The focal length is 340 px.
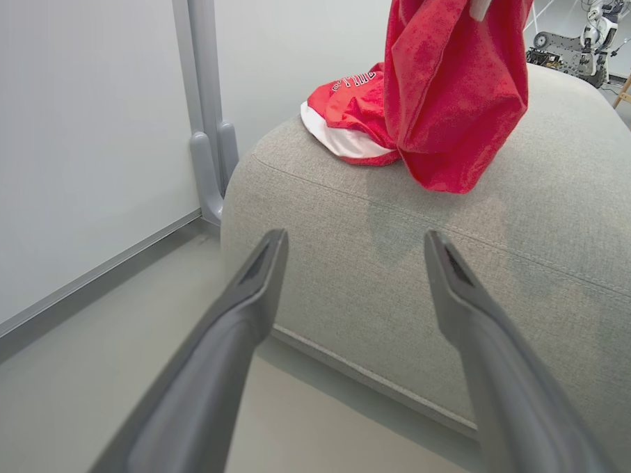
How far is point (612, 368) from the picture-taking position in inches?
10.23

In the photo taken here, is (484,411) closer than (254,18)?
Yes

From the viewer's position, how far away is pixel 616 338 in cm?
25.5

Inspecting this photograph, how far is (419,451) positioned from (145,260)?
59.6 centimetres

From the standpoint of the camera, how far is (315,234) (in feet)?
1.15

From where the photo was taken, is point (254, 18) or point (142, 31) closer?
point (142, 31)

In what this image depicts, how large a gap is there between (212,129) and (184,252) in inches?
10.23

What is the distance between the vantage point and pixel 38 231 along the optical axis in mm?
482

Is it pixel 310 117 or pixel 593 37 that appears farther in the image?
pixel 593 37

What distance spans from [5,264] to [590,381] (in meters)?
0.68

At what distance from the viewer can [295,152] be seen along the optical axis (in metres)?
0.38

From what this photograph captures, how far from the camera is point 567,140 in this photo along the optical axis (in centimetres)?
41.1

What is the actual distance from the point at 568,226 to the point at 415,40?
0.22 meters

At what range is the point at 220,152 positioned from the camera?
2.312 feet

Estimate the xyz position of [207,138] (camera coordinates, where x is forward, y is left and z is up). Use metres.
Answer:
(0.649, 0.201, 0.186)

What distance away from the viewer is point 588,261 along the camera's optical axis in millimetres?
268

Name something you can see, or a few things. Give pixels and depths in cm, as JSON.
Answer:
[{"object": "red garment", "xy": [450, 87], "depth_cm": 24.1}]

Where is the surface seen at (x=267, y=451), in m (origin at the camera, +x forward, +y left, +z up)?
(0.449, 0.061, -0.278)
